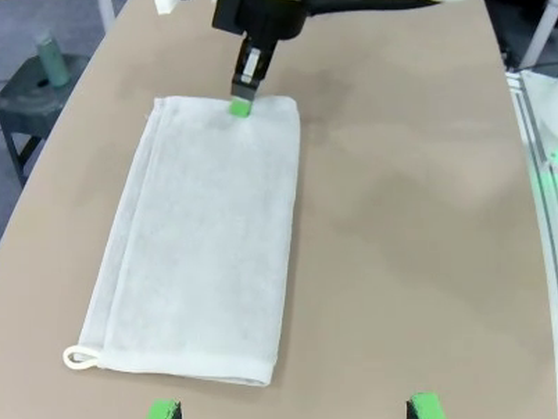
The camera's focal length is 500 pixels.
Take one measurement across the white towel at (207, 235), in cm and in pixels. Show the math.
Actual span: about 18.7 cm
Edges: (112, 226), (289, 244)
Span in pixels = sqrt((289 - 112)^2 + (244 - 226)^2) = 178 px
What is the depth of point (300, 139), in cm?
57.2
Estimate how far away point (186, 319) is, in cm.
46.4
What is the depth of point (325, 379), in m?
0.446
